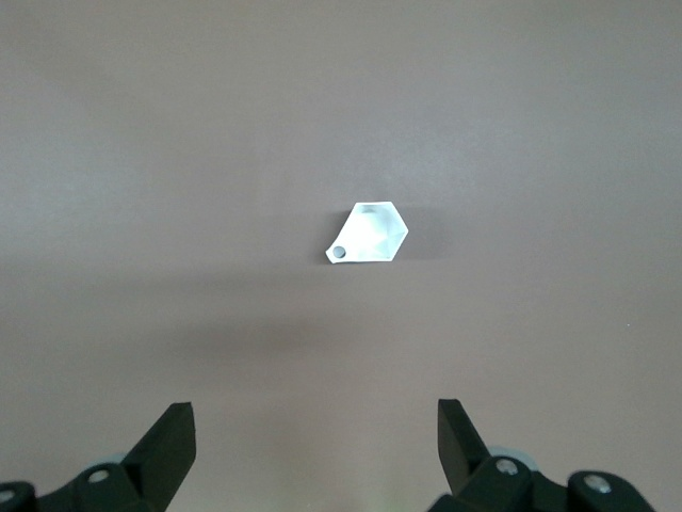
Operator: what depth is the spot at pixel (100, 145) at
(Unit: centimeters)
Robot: 62
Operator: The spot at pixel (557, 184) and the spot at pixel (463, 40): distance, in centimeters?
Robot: 25
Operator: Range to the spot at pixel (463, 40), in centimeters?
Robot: 59
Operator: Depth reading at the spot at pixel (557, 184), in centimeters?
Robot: 61
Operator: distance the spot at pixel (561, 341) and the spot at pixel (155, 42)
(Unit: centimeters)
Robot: 77
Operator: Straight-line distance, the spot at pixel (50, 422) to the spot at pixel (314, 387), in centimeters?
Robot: 45
